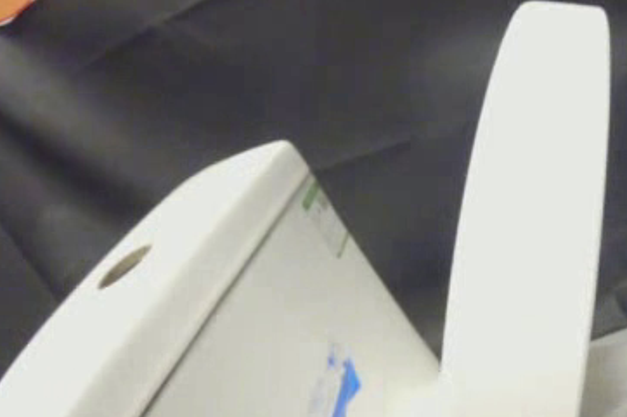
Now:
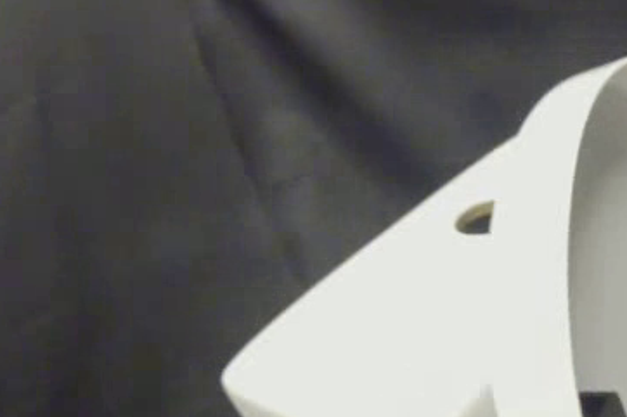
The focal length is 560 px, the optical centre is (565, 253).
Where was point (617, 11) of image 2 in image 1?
[300, 32]
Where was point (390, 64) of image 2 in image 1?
[125, 136]
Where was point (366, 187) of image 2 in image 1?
hidden
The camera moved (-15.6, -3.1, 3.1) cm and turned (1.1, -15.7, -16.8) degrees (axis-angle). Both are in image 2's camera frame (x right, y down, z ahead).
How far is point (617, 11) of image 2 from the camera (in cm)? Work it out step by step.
Match in image 1: (300, 32)
Lens distortion: too large to triangulate
Depth: about 77.4 cm
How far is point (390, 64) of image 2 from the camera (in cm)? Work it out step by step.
Match in image 1: (125, 136)
Lens distortion: too large to triangulate
Depth: about 89.0 cm
